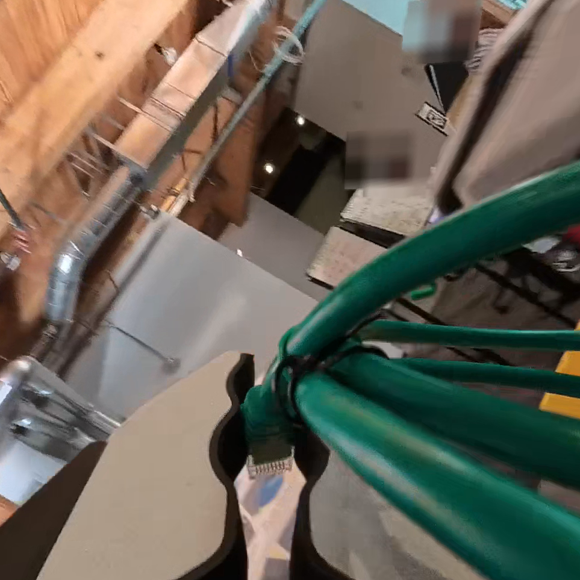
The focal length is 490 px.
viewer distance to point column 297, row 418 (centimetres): 9
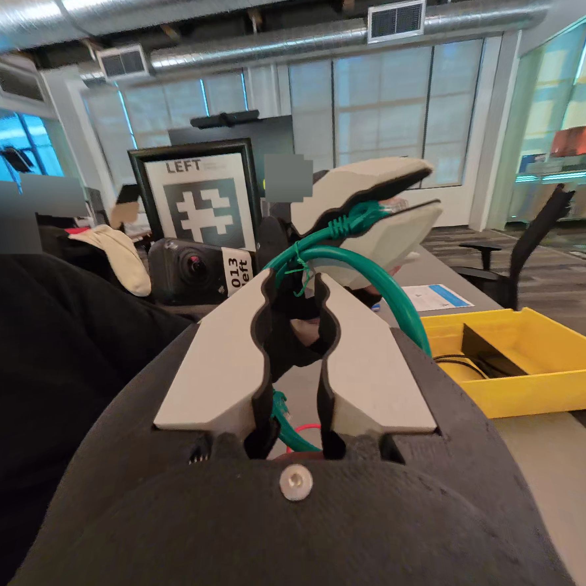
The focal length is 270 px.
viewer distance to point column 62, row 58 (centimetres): 413
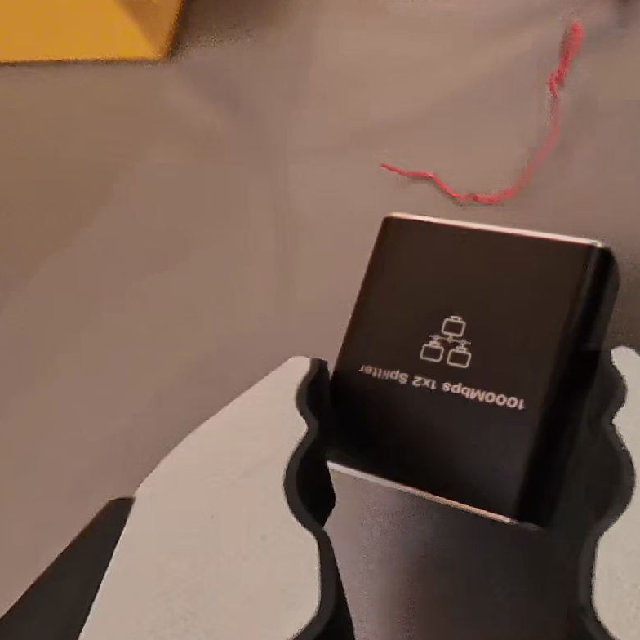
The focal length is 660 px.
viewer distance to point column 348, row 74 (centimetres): 22
